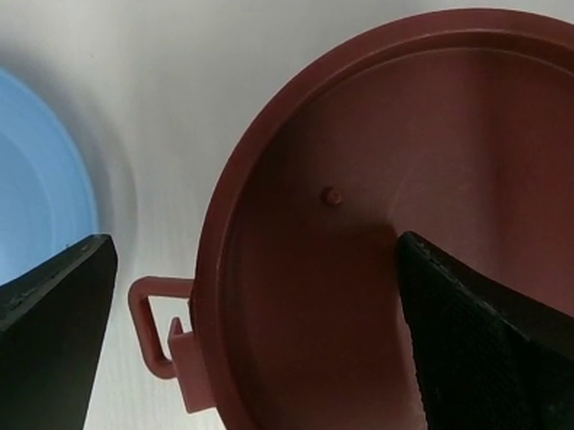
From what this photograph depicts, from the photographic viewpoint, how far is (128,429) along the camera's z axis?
30.6 cm

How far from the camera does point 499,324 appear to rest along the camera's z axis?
0.294 ft

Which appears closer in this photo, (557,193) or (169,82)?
(557,193)

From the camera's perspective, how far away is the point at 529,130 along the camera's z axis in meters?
0.152

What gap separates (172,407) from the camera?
12.10 inches

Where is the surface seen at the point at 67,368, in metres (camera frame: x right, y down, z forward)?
(-0.045, 0.031, 0.114)

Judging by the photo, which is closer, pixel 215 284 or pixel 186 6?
pixel 215 284

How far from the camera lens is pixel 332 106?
0.146 metres

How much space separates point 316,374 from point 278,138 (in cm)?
6.1

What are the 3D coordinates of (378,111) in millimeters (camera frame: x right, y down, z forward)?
(24, -27, 148)

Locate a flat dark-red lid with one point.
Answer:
(458,247)

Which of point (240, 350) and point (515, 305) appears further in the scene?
point (240, 350)

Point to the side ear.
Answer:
(154, 327)

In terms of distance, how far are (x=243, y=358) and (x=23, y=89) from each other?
19.5cm

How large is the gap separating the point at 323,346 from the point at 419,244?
0.122ft

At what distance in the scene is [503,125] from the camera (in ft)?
0.495

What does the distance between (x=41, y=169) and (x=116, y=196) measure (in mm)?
42

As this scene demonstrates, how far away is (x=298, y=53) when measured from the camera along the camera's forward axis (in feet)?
0.991

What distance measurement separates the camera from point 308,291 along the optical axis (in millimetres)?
149
